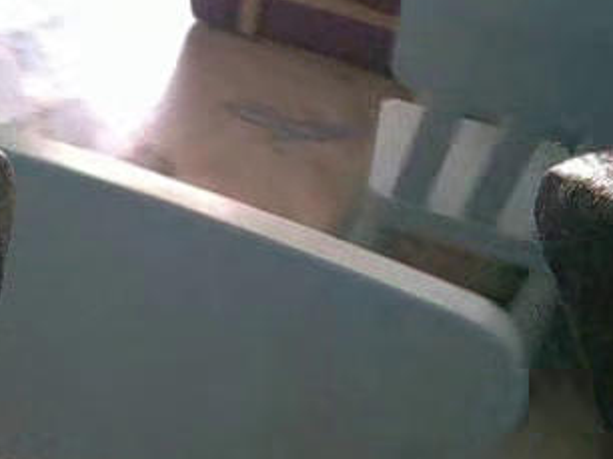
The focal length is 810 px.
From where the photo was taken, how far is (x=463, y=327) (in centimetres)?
37.3

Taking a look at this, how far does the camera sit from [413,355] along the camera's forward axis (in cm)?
38.0

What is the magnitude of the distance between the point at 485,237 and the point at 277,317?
701 millimetres

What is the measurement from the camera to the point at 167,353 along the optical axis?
39.8 centimetres

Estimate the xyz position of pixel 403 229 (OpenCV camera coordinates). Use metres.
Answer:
(0.120, -0.004, 1.051)

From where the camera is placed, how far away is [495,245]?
104.7cm

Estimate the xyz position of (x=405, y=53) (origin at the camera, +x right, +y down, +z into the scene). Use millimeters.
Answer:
(110, -198, 902)

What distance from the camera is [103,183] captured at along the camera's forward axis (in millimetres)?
371

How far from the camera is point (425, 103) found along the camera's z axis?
967 mm

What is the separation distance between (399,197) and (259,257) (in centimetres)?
67.6

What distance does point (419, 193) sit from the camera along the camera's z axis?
1.029 metres

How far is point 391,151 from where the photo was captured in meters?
1.100

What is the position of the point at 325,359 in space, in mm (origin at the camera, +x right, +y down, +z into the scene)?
(8, 58, 387)

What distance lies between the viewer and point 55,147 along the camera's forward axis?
38.6 cm
